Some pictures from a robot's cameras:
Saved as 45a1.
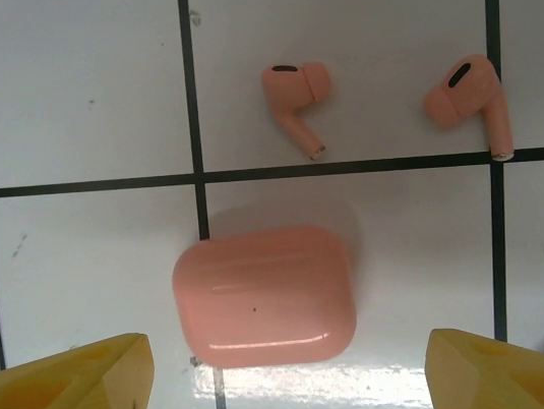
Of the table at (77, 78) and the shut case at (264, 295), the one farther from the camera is the table.
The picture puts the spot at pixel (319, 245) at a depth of 125 mm.
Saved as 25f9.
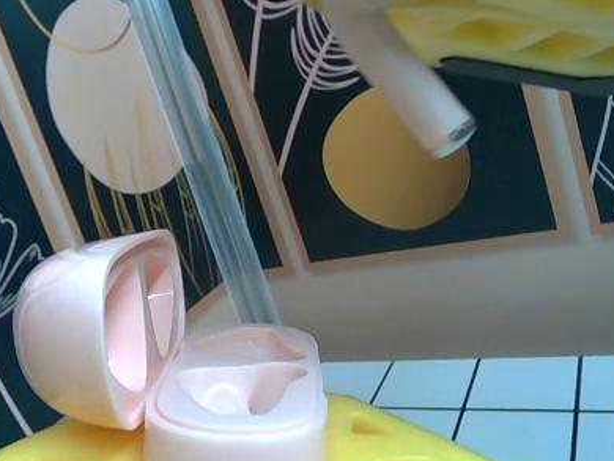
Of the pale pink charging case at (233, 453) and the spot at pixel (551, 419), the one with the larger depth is the spot at pixel (551, 419).
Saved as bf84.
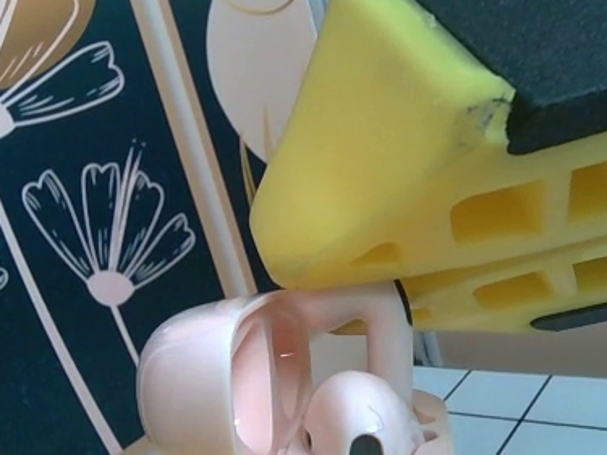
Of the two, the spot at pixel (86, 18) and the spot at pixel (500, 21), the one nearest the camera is the spot at pixel (500, 21).
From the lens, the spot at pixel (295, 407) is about 83 mm away.
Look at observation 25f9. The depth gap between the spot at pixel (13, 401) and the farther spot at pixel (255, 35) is 199 mm.
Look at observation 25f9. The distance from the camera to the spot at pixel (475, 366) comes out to 708 mm.
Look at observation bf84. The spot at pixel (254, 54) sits 719 mm from the camera.
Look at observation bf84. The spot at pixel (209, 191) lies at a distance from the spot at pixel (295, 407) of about 582 mm.
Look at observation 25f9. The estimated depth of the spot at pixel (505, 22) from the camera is 87 mm.
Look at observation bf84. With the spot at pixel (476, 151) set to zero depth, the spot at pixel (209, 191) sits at 594 mm.
